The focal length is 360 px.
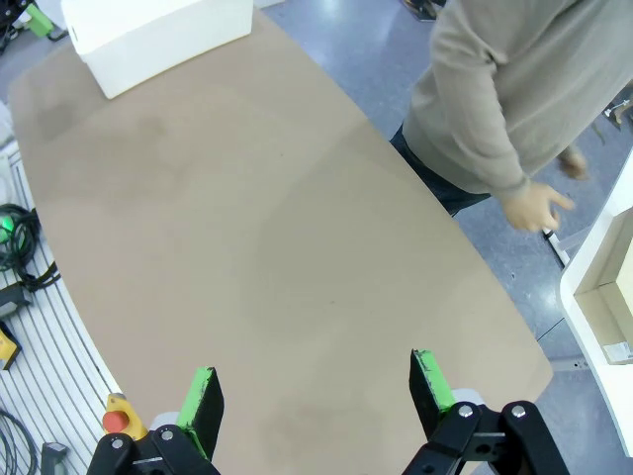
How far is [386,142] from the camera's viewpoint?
556mm

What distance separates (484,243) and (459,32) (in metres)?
1.223

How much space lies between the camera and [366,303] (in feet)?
1.618

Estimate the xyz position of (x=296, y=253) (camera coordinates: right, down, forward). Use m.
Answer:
(-0.016, 0.007, 0.515)

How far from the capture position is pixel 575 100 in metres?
0.388

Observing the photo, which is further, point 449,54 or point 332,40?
point 332,40

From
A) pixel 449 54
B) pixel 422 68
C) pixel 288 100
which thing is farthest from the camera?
pixel 422 68

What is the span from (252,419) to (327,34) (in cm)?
193.7

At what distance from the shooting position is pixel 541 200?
479 millimetres

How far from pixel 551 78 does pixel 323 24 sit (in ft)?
5.837

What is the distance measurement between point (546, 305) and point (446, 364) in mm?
1249

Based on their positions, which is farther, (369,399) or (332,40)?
(332,40)

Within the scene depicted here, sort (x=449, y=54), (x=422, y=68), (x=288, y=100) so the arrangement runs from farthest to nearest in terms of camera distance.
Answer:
1. (x=422, y=68)
2. (x=288, y=100)
3. (x=449, y=54)

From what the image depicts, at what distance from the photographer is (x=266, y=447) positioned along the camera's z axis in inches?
17.49

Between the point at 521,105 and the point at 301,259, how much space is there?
15.73 inches

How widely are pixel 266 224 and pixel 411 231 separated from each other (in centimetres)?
21.5

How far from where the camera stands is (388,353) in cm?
47.3

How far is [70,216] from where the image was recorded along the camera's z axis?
1.756 feet

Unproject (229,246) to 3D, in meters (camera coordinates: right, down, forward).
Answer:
(-0.113, -0.003, 0.521)

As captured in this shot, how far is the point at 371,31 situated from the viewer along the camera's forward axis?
175.8 cm

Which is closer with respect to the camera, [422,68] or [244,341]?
[244,341]

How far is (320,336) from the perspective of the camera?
0.483 metres

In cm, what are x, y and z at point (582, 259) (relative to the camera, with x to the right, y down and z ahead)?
(46.6, 1.8, 48.8)
